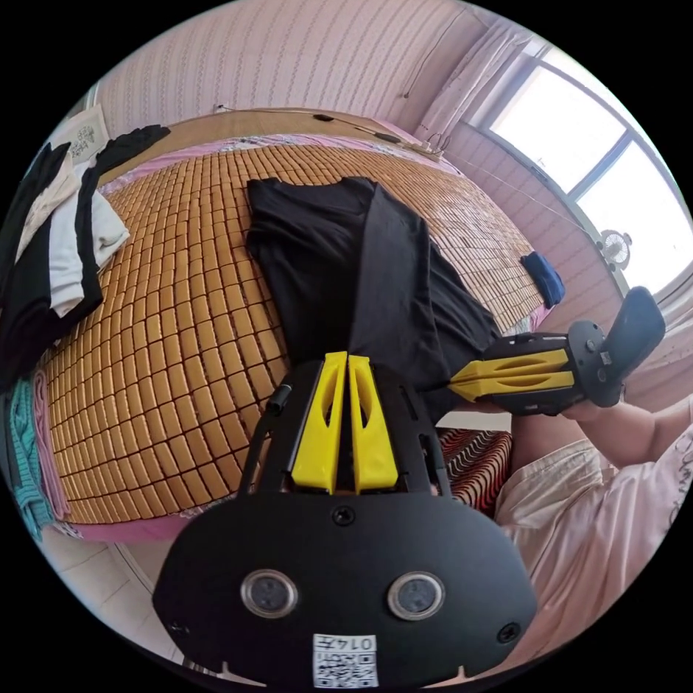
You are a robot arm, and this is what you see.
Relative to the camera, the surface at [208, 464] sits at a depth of 0.208 metres.
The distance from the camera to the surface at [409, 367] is 0.335 metres.
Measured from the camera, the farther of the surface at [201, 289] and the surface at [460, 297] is the surface at [460, 297].
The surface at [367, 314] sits 0.335 metres from the camera.
